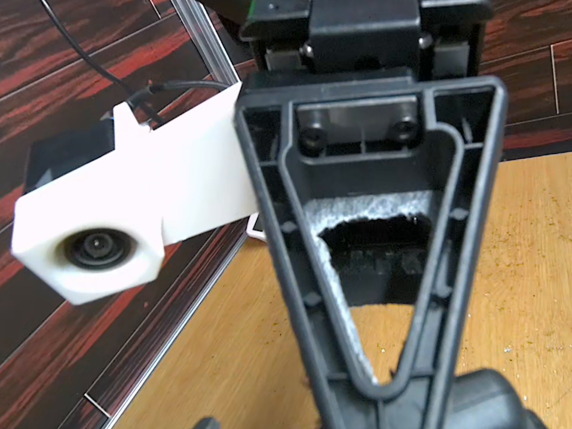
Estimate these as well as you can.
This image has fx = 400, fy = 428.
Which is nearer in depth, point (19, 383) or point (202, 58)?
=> point (19, 383)
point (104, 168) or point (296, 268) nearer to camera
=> point (296, 268)
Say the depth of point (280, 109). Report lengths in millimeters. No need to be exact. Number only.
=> 101
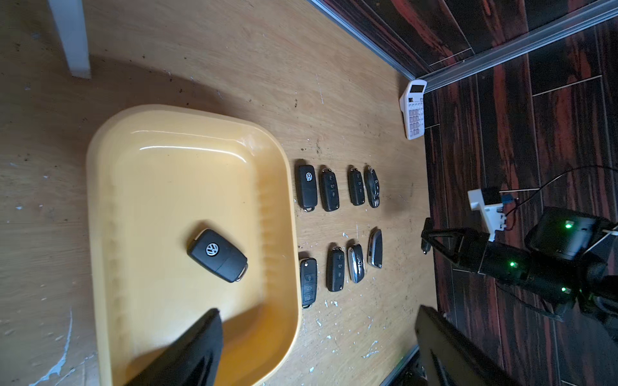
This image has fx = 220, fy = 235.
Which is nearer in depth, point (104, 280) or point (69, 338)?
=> point (104, 280)
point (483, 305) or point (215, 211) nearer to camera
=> point (215, 211)
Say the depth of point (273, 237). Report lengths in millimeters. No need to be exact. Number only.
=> 272
